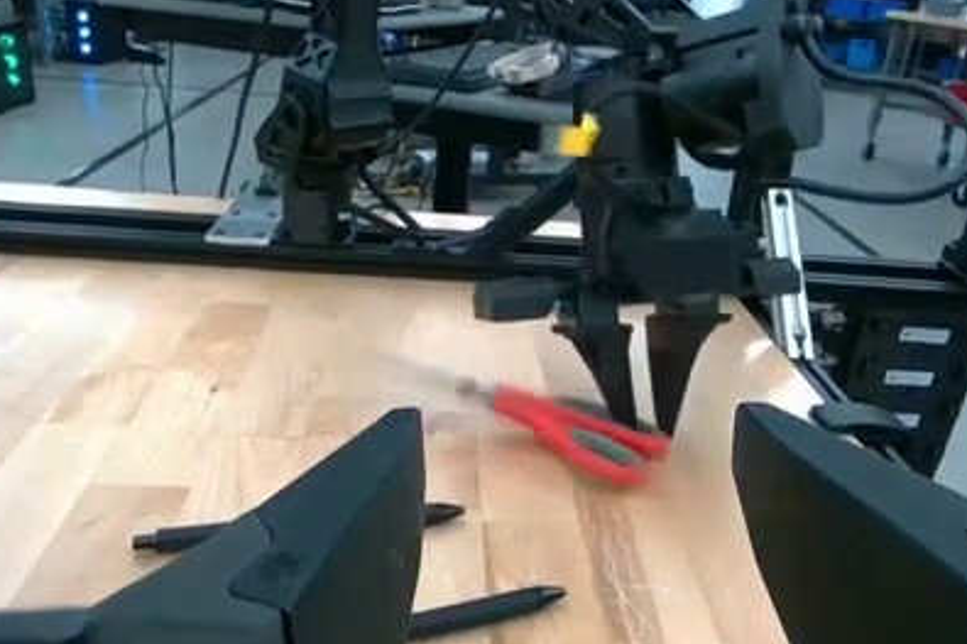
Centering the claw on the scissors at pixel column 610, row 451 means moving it five centimetres to the right and seventeen centimetres down.
